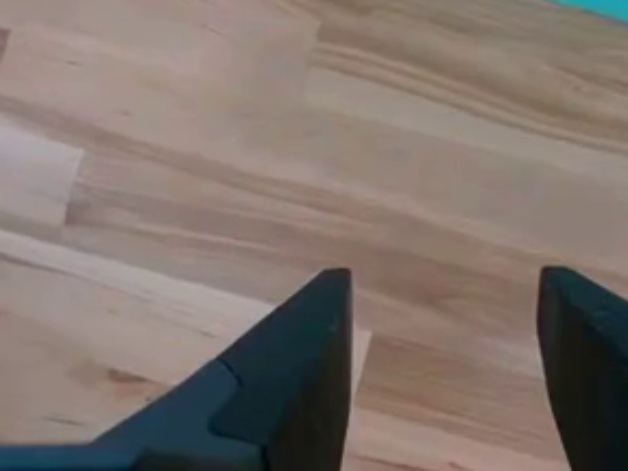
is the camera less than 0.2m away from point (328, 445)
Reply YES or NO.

YES

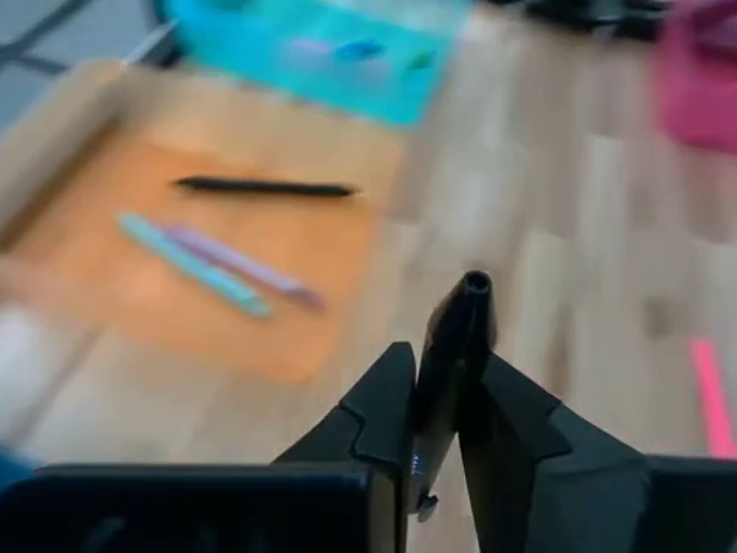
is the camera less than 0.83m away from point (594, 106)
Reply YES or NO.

YES

